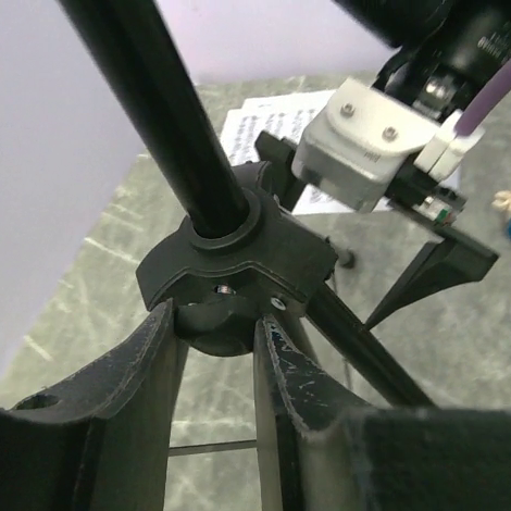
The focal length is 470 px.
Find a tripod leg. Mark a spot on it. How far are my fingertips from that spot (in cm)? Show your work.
Where the fingertips would meet: pixel (218, 319), depth ≈ 14.9 cm
Tripod leg: pixel (333, 318), depth ≈ 15.8 cm
Forward = object depth - fingertip depth = 15.8 - 14.9 = 0.9 cm
Right of the fingertips ≈ 3.8 cm
Down from the fingertips ≈ 0.1 cm
Total distance = sqrt(forward^2 + right^2 + down^2) = sqrt(0.9^2 + 3.8^2 + 0.1^2) = 3.9 cm
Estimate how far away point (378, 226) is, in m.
0.487
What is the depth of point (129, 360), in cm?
9.9
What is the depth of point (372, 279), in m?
0.452
